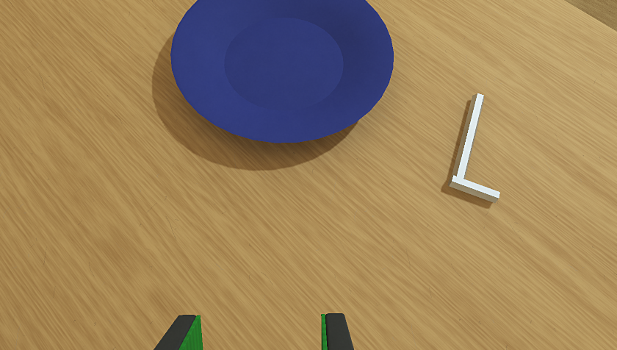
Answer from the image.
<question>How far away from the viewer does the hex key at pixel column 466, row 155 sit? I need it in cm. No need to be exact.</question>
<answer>27 centimetres</answer>
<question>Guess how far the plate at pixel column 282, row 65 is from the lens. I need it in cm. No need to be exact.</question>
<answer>30 centimetres</answer>
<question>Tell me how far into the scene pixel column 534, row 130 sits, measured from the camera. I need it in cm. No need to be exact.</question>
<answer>29 centimetres</answer>
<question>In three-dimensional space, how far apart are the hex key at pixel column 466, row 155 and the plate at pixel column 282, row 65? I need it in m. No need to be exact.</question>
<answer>0.16 metres</answer>
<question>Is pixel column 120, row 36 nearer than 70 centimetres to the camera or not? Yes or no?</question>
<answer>yes</answer>
